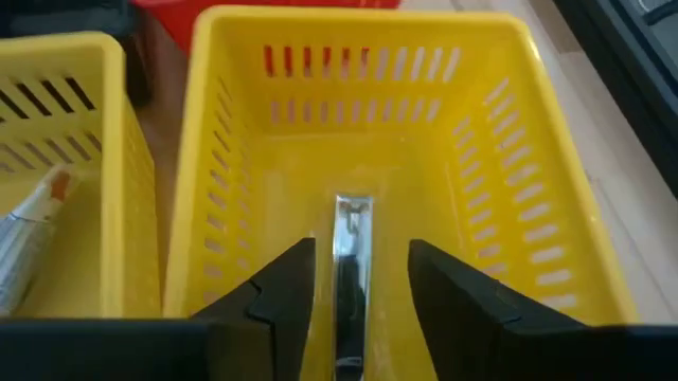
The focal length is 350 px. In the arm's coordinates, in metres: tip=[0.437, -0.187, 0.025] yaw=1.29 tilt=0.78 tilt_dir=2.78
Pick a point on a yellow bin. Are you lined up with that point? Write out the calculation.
Yellow bin: at (387, 105)
Where the gripper would land if it went straight down: (359, 265)
Gap right in the image ~ 0.012 m
Gap up in the image ~ 0.065 m
Image right, in the arm's axes = (cos(yaw), sin(yaw)) = (cos(1.29), sin(1.29)) = (0.277, 0.961)
Image up, in the arm's axes = (-sin(yaw), cos(yaw)) = (-0.961, 0.277)
Move = gap right * image right + gap up * image up = 0.012 * (0.277, 0.961) + 0.065 * (-0.961, 0.277) = (-0.059, 0.030) m
Target = tip + move = (0.437, -0.187) + (-0.059, 0.030) = (0.378, -0.157) m
Distance to move = sqrt((-0.059)**2 + 0.030**2) = 0.066 m
Lined up (within 0.02 m)? 0.066 >= 0.02, so no
